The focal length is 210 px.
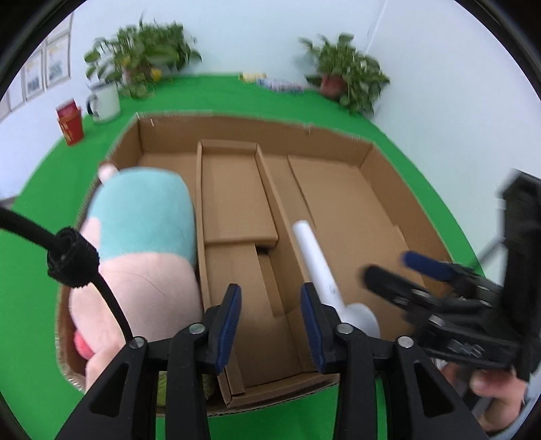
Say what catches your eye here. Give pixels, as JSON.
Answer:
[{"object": "plush toy", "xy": [135, 254]}]

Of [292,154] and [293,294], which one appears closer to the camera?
[293,294]

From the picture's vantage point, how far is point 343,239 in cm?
29.8

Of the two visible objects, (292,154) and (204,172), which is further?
(292,154)

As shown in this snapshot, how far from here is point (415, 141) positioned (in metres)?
0.69

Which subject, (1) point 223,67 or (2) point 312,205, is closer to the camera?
(2) point 312,205

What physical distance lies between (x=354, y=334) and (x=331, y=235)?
9.44 inches

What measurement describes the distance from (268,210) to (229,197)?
0.159 ft

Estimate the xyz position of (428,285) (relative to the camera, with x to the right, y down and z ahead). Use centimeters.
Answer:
(26.8, 9.2, 26.8)

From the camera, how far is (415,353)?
51 mm

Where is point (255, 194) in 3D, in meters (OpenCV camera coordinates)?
(-0.017, -0.044, 0.254)

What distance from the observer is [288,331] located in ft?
0.58

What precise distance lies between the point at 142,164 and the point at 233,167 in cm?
18.1

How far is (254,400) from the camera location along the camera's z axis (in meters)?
0.10

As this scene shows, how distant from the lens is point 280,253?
0.728 ft

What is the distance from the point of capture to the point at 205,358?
6.1 centimetres

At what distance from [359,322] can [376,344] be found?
0.428ft

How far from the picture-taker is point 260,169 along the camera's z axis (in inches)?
10.98
